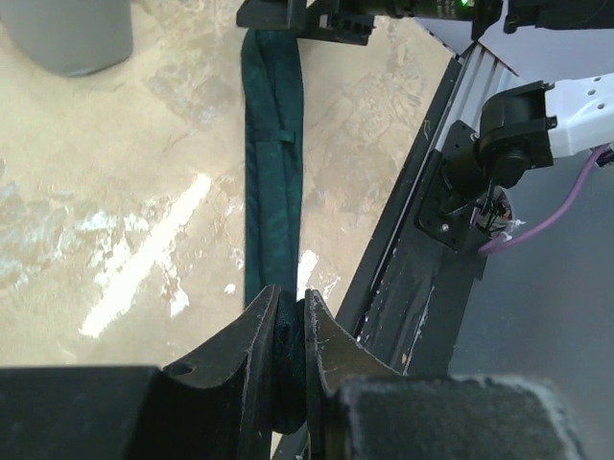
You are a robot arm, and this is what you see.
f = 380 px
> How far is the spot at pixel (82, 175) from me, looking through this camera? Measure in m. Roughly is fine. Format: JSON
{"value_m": 0.34}
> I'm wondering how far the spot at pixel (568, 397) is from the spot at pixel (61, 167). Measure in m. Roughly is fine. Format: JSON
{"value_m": 0.62}
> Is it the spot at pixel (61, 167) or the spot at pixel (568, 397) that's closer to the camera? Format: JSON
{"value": "spot at pixel (61, 167)"}
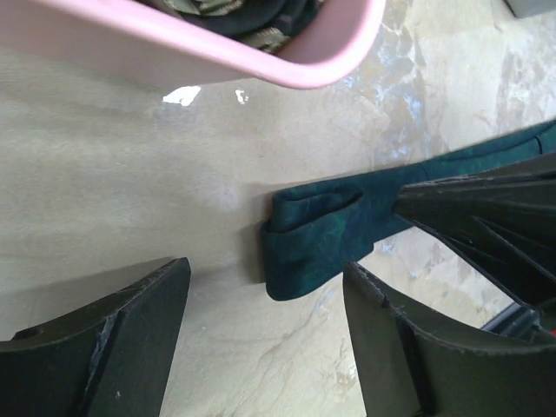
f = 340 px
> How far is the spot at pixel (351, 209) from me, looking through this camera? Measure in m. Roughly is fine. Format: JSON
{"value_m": 0.19}
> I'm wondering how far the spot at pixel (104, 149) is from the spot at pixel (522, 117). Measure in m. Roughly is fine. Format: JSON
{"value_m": 0.41}
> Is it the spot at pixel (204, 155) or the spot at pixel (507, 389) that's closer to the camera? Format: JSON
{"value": "spot at pixel (507, 389)"}
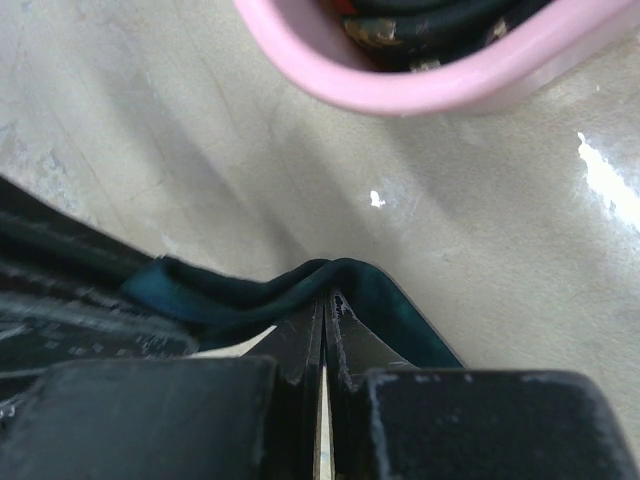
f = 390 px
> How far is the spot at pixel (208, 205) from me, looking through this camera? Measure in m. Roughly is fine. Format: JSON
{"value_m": 0.18}
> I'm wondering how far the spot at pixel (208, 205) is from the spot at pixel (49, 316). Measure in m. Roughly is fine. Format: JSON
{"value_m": 0.10}
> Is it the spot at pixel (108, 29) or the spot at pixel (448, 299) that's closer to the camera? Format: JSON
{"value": "spot at pixel (448, 299)"}
